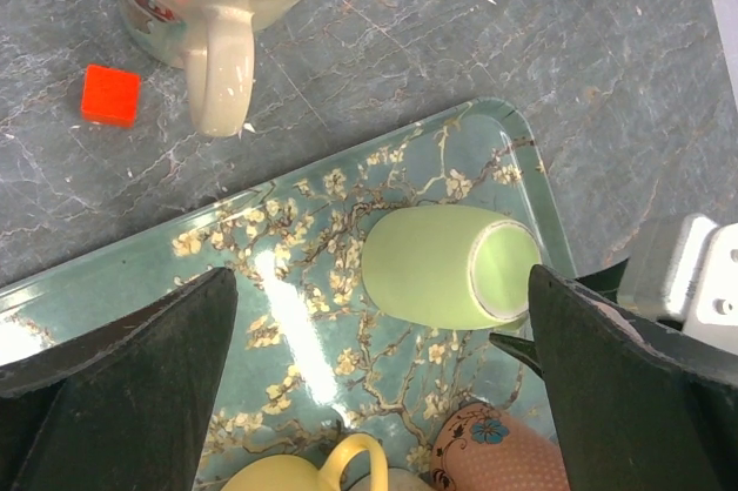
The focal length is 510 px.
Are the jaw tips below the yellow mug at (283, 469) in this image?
No.

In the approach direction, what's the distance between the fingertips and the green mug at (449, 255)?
80 mm.

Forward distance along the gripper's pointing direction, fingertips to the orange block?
133 mm.

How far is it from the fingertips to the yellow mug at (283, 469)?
212 mm.

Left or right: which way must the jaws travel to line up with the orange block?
Left.

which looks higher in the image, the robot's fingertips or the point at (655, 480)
The robot's fingertips.

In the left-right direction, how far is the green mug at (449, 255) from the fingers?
Right: 37 mm.

